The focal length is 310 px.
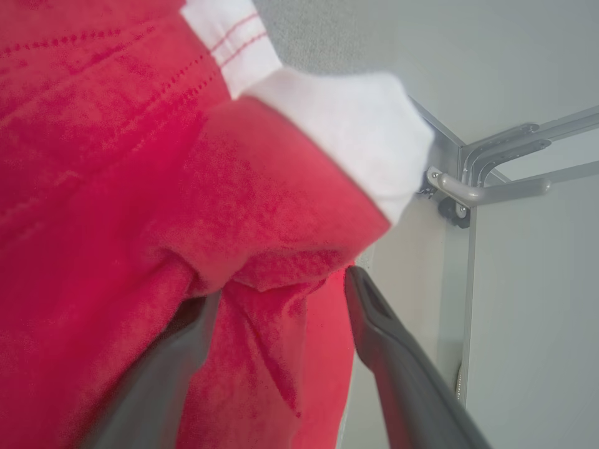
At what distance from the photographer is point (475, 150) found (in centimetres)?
75.1

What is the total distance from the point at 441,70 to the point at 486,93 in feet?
0.357

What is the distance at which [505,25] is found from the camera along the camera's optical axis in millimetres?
512

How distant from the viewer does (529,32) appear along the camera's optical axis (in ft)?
1.686

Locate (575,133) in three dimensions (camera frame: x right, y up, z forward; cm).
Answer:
(56.4, 18.6, 66.3)

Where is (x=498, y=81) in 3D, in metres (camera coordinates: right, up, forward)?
(0.365, 0.262, 0.601)

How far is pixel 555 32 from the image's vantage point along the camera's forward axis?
506mm

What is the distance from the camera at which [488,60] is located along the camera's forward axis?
569 millimetres

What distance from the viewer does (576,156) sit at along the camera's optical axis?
678 millimetres

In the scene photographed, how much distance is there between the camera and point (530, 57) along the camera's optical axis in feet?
1.809

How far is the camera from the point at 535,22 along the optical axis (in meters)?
0.499
